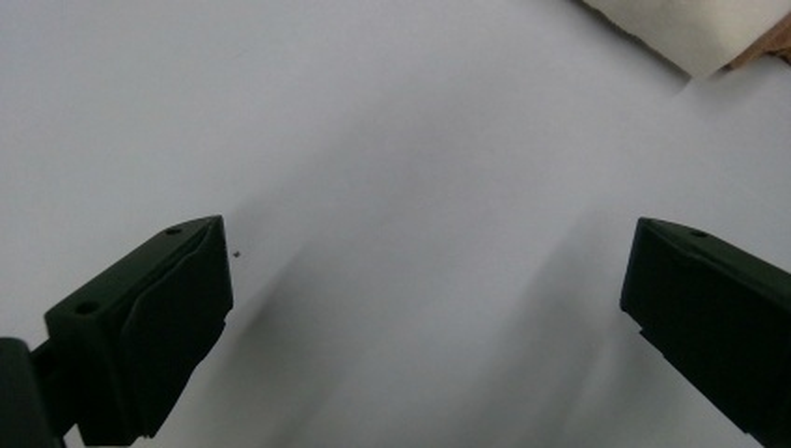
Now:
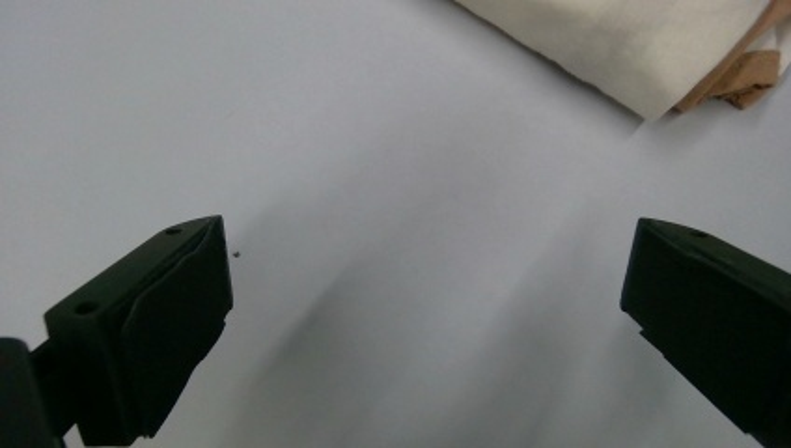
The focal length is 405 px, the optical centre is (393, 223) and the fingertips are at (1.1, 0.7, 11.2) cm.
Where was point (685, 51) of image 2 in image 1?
[748, 3]
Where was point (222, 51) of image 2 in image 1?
out of view
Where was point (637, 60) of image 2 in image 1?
[693, 11]
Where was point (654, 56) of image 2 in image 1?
[712, 7]
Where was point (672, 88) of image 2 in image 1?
[728, 44]
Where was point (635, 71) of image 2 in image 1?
[688, 24]
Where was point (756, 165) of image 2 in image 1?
out of view
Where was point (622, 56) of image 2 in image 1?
[676, 6]
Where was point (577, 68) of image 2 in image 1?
[623, 18]
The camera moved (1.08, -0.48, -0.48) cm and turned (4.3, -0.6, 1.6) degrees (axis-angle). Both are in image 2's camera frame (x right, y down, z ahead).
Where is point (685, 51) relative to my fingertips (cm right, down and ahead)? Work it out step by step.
Same point in image 1: (748, 3)
Lens distortion: small
Without the rotation = (748, 3) rotated by (-4.3, 0.6, -1.6) degrees = (736, 30)
Disparity in x = 736 - 685 = 51 px
Pixels from centre = 736 - 393 = 343 px
Depth = (focal length * move right - pixels from centre * move ahead) / disparity = (405 * 1.08 - 343 * (-0.48)) / 51 = (437.4 - (-164.64)) / 51 = 602.04 / 51 = 11.8 cm
Right of the camera = (x - centre x) * depth / focal length = (685 - 393) * 11.8 / 405 = 8.5 cm
Down from the camera = (y - centre y) * depth / focal length = (51 - 223) * 11.8 / 405 = -5.0 cm
Offset = (right, down, depth) - fingertips = (8.5, -5.0, 11.8) - (1.1, 0.7, 11.2) = (7.4, -5.7, 0.6) cm
Would closing now pinch that exact spot? no
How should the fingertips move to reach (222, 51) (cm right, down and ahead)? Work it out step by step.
Same point in image 1: out of view, so can't triangulate
Depth ≈ 15.7 cm
Right of the camera = (x - centre x) * depth / focal length = (222 - 393) * 15.7 / 405 = -6.6 cm
Down from the camera = (y - centre y) * depth / focal length = (51 - 223) * 15.7 / 405 = -6.7 cm
Offset = (right, down, depth) - fingertips = (-6.6, -6.7, 15.7) - (1.1, 0.7, 11.2) = (-7.7, -7.4, 4.5) cm
Would closing now pinch that exact spot? no
